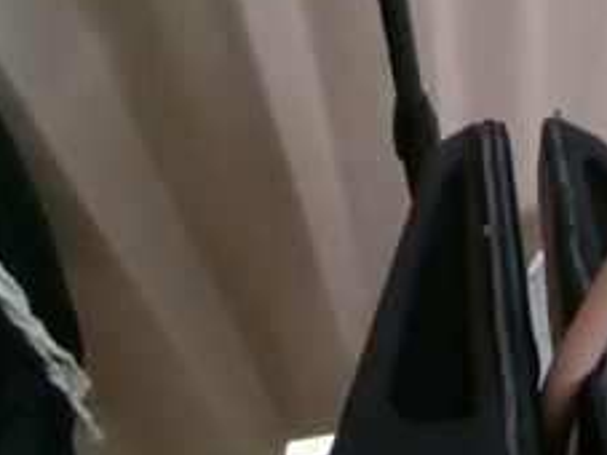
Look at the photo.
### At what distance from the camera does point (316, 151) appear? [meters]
0.982 m

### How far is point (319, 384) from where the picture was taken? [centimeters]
129.6 cm

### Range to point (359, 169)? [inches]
40.7 in

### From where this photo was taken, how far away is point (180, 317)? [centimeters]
101.0 cm

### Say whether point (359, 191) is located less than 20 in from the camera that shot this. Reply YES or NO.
NO

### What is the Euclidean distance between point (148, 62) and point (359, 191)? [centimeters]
34.1 cm

